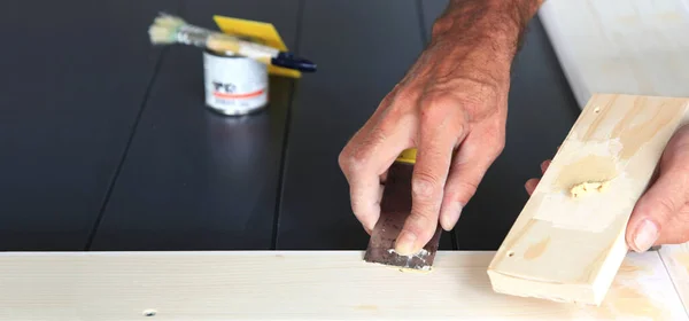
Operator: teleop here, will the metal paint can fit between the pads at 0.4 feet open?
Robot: Yes.
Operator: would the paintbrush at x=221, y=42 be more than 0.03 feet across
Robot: Yes.
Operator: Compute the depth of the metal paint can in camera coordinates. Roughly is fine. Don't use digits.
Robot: Four feet.
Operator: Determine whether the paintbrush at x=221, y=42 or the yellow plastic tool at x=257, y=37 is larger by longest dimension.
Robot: The paintbrush.
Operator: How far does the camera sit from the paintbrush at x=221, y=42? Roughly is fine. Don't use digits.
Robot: Four feet.
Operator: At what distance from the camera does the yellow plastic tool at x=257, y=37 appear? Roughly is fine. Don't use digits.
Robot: Four feet.
